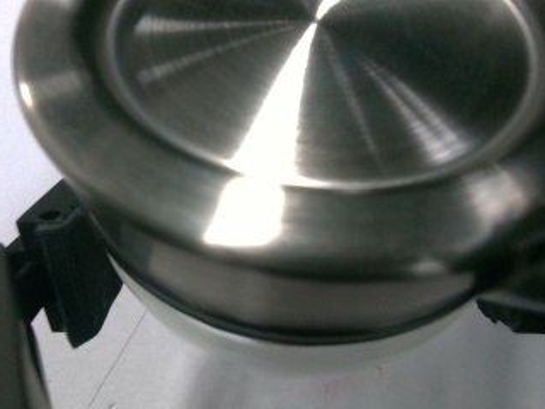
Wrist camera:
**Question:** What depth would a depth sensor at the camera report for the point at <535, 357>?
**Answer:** From the viewpoint of this photo, the point at <535, 357> is 0.174 meters away.

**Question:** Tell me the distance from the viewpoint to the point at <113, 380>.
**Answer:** The estimated depth of the point at <113, 380> from the camera is 0.157 meters.

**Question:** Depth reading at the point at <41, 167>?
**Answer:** The estimated depth of the point at <41, 167> from the camera is 0.208 meters.

